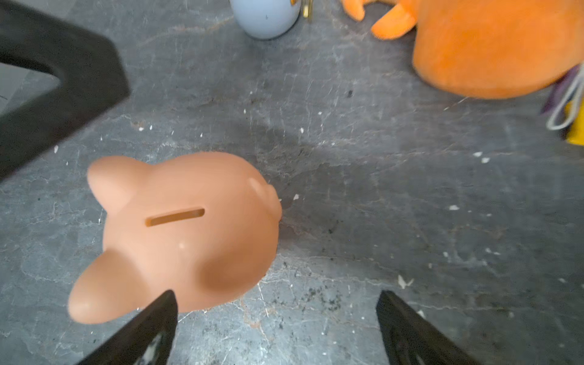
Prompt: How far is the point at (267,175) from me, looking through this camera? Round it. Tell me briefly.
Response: Looks like 0.21 metres.

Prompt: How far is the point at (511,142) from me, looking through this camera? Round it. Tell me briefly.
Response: Looks like 0.18 metres.

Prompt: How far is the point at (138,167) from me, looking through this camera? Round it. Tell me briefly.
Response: Looks like 0.12 metres.

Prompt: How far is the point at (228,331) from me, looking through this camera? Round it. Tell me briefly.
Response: Looks like 0.18 metres.

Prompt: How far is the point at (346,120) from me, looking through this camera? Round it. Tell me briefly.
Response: Looks like 0.21 metres.

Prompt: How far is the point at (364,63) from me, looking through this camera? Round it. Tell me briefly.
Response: Looks like 0.22 metres.

